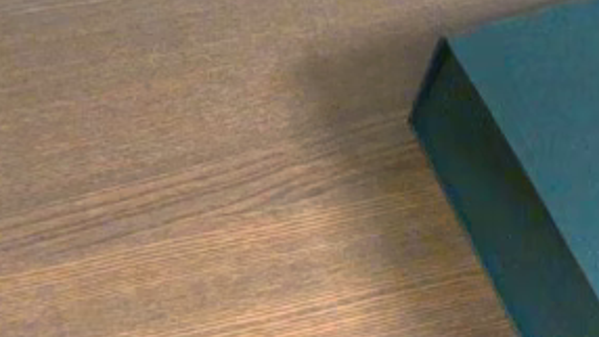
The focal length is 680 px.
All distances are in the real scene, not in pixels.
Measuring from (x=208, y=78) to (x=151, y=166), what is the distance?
0.223ft

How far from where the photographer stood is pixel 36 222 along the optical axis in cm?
36.3

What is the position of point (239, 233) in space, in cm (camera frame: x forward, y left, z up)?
(37.1, 3.4, -3.5)

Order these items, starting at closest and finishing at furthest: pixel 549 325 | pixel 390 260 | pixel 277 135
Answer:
pixel 549 325 → pixel 390 260 → pixel 277 135

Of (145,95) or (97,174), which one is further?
(145,95)

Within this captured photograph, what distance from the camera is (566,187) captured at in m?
0.305

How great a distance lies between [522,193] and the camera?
316 millimetres

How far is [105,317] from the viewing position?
0.344 metres

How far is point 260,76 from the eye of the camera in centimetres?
41.8

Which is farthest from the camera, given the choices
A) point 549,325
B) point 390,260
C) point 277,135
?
point 277,135

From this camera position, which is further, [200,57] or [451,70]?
[200,57]

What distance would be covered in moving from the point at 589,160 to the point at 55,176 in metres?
0.271

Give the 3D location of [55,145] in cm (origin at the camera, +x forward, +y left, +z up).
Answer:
(38.5, 14.4, 1.3)

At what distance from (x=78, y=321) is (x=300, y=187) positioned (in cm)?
14.0

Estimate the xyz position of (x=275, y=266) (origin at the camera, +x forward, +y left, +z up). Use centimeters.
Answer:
(36.4, 1.4, -5.2)

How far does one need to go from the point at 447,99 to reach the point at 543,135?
0.055 meters

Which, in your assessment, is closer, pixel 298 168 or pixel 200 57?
pixel 298 168

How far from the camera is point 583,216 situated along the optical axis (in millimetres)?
300

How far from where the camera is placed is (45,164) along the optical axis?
1.244 ft

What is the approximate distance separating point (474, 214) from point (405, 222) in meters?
0.036

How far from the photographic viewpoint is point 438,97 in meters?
0.362

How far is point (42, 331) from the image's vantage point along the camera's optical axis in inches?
13.29

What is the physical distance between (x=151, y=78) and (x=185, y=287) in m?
0.134
